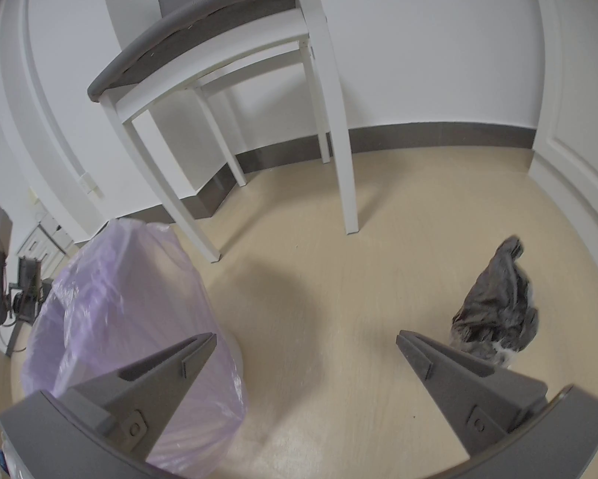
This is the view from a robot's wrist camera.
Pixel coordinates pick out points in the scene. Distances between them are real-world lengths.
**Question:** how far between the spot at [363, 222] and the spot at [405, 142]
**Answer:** About 43.1 centimeters.

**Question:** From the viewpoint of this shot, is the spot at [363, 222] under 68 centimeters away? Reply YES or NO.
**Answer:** YES.

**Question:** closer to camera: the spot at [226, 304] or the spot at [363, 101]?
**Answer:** The spot at [226, 304].

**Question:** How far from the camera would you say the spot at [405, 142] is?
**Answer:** About 58.7 centimeters.

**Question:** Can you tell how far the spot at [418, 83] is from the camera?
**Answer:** About 43.6 centimeters.

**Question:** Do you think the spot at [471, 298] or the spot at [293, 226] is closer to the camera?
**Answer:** The spot at [471, 298].

